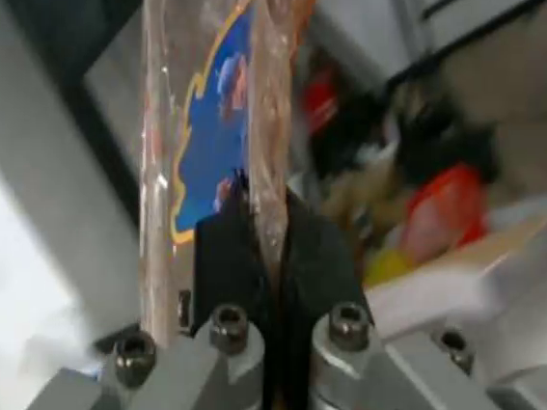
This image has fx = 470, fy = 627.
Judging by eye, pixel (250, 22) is 127 mm from the camera.
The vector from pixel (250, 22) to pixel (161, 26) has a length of 35 mm.
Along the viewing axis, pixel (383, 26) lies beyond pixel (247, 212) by 2644 mm.
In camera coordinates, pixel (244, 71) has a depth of 131 mm.
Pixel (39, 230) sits 728 mm from the camera.
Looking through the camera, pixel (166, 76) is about 146 mm away.
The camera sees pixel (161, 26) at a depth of 145 mm.
